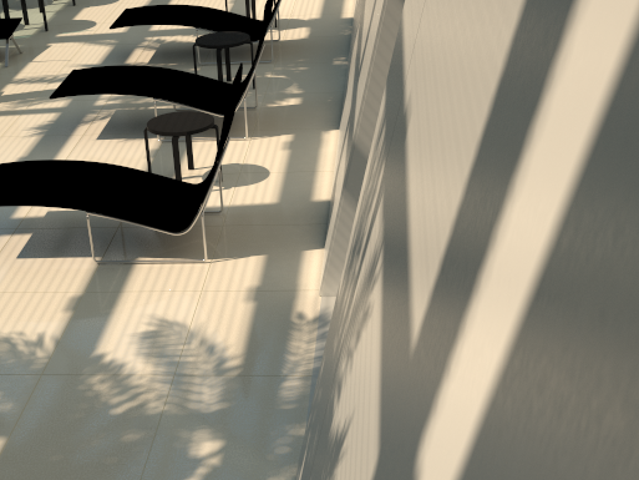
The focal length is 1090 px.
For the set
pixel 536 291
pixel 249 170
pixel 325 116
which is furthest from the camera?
pixel 325 116

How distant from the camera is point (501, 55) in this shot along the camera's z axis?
1.83 m

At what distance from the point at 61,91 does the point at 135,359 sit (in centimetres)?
451

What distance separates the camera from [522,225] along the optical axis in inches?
53.6

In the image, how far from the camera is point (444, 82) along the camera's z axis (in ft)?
8.40

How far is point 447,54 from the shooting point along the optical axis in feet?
8.57

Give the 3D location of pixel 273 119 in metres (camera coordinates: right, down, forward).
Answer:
(-0.45, -1.13, 10.86)

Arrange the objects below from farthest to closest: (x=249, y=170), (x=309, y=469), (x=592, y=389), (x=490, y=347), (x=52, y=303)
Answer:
(x=249, y=170) → (x=52, y=303) → (x=309, y=469) → (x=490, y=347) → (x=592, y=389)

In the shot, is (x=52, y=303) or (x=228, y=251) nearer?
(x=52, y=303)

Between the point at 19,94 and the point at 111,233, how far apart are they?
13.9 feet

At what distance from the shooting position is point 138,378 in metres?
6.39

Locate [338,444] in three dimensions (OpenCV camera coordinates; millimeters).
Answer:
(61, 621, 3305)

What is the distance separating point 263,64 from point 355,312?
30.3 feet

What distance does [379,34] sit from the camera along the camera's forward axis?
21.8 ft

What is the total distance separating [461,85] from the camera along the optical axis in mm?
2242

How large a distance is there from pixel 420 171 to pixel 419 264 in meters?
0.42

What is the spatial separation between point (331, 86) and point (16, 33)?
16.6 ft

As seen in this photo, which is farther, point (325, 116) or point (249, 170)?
point (325, 116)

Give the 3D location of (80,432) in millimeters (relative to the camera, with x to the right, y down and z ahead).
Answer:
(-1320, 1041, 5866)

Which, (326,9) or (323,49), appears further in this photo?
(326,9)

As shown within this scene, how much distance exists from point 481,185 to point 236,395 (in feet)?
15.1

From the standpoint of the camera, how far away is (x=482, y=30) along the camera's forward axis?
83.2 inches

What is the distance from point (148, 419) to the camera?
19.6 feet
